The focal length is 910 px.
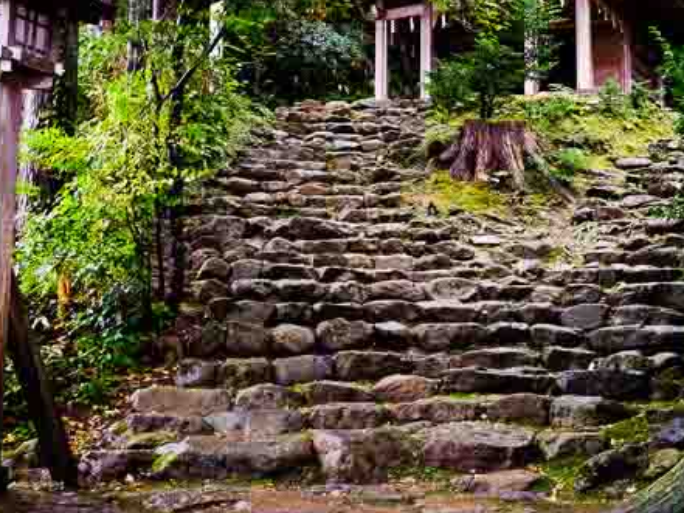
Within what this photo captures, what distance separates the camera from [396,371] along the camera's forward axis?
760 centimetres

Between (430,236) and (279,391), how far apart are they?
397 centimetres

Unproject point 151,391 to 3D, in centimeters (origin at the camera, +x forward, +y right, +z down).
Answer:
(723, -145, 103)

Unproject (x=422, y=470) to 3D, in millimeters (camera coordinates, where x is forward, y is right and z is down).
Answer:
(5894, 524, 1374)

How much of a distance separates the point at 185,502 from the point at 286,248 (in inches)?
188

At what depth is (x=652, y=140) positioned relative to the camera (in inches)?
604

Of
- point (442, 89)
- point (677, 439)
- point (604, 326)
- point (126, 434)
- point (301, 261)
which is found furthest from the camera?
point (442, 89)

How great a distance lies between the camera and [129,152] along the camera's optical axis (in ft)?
27.3

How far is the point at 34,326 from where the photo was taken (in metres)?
8.91

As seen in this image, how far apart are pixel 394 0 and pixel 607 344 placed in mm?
13901

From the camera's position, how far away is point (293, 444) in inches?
242

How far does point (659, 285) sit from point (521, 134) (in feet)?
17.2

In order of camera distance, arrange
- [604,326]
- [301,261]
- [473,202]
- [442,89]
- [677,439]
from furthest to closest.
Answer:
[442,89]
[473,202]
[301,261]
[604,326]
[677,439]

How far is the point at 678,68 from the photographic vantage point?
7212 millimetres

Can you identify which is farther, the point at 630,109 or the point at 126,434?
the point at 630,109

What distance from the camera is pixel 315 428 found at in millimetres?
6685

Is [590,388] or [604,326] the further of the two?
[604,326]

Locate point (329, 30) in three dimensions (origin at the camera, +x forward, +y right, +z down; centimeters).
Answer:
(2103, -27, -522)

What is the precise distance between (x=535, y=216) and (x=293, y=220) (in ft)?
11.4

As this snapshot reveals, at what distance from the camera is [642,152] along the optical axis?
14.7 meters

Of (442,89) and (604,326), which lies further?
(442,89)

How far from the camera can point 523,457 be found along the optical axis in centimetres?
583

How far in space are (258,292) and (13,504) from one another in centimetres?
386
